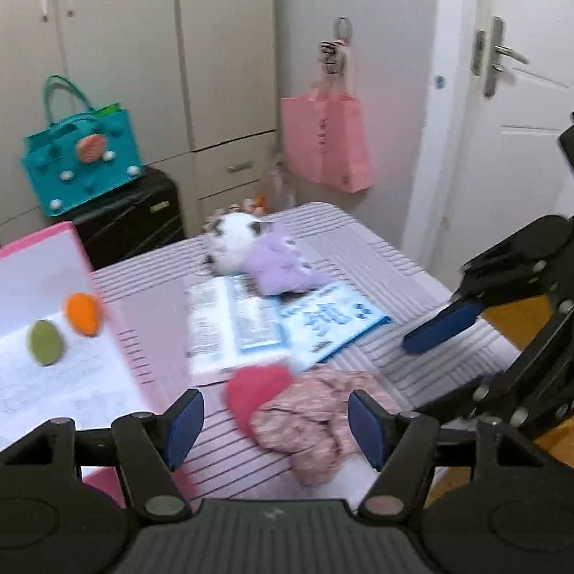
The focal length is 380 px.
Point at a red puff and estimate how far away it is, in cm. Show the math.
Location: (254, 392)
Endpoints: (233, 419), (271, 364)
Size in pixels = √((271 - 233)² + (419 - 364)²) = 67 px
Real size ≈ 5.7 cm
Depth = focal length × real size / size in pixels = 380 × 5.7 / 67 = 32.3 cm
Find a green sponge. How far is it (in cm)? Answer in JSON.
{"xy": [44, 342], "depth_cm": 34.0}
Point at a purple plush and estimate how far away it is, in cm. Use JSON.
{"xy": [279, 264], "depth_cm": 38.1}
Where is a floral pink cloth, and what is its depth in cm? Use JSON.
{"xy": [306, 422], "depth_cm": 26.8}
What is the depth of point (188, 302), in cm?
42.6
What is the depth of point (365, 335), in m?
0.39
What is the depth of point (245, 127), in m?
1.23
